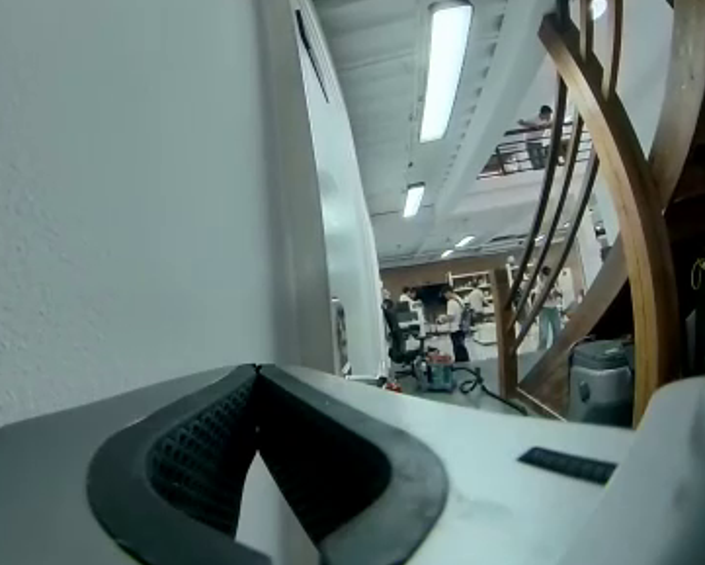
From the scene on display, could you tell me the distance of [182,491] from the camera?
62mm

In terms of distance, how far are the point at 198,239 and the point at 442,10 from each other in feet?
5.208

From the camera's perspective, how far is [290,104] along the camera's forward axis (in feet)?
0.863

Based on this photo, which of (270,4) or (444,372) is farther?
(444,372)

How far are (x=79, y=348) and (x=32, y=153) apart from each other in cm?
5.6

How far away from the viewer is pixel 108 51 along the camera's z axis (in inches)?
2.42

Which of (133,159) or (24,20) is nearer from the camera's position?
(24,20)

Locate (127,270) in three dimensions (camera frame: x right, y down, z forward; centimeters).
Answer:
(-7.3, -0.1, 7.9)

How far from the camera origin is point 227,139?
0.515 ft

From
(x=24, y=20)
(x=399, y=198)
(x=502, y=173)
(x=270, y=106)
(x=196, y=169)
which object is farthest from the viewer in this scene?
(x=502, y=173)

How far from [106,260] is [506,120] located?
10.118 ft

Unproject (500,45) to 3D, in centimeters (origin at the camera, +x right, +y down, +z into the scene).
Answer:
(115.5, -153.1, 168.1)

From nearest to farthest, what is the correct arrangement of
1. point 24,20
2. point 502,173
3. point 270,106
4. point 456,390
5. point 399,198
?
point 24,20
point 270,106
point 456,390
point 399,198
point 502,173

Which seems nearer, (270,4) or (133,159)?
(133,159)

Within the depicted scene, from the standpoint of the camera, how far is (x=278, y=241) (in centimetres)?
23.3

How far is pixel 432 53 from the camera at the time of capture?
132.6cm

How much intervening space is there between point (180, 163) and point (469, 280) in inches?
223.75

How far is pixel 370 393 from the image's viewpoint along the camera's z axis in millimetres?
91

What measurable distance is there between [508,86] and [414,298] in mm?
3755

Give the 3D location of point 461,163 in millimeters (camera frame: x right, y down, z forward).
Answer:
(1375, -1368, 3478)

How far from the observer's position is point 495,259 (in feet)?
18.175

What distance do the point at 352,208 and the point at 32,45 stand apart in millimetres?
1012

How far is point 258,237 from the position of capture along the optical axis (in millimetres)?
196
